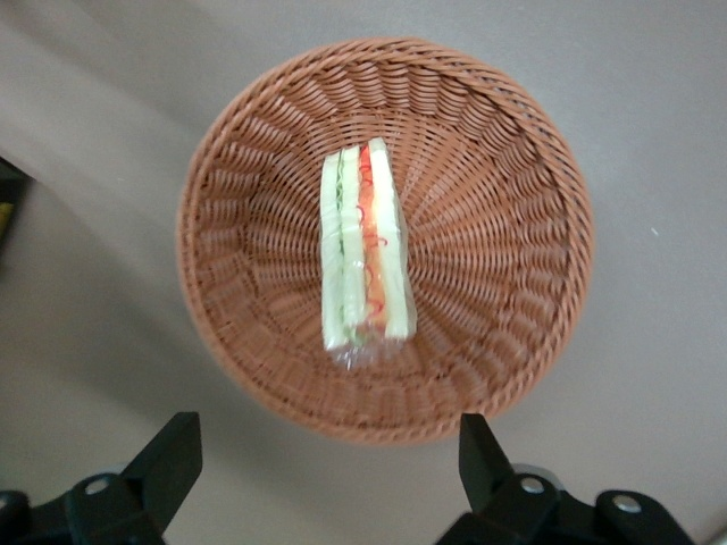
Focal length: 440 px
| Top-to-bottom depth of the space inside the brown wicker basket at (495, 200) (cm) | 4.2 centimeters |
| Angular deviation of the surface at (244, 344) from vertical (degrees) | 35° |
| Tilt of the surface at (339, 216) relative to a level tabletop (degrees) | 48° |
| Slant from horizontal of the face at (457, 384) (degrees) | 60° |
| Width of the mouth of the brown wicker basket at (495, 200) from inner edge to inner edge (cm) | 27.4 centimeters |
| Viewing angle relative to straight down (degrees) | 16° |
